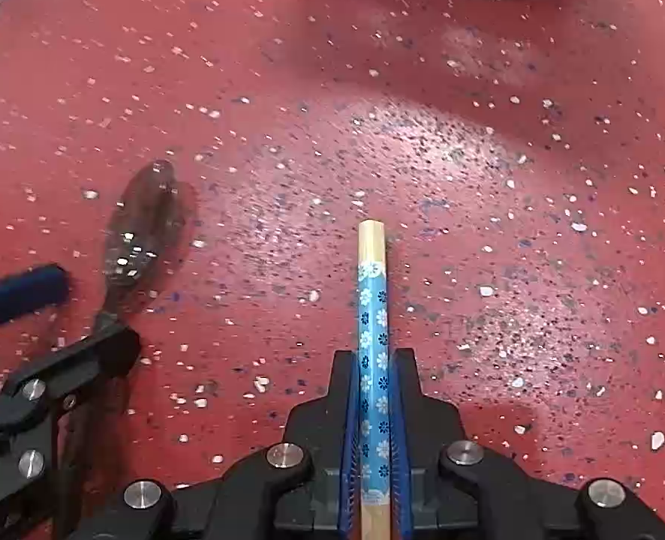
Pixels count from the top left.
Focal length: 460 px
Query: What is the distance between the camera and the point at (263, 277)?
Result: 0.155 m
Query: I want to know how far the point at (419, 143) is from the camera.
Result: 0.156 m
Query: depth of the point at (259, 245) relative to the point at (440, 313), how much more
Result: 0.024 m
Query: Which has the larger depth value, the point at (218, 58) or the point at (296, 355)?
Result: The point at (218, 58)
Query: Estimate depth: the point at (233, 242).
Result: 0.163 m
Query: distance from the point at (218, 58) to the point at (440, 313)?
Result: 0.157 m
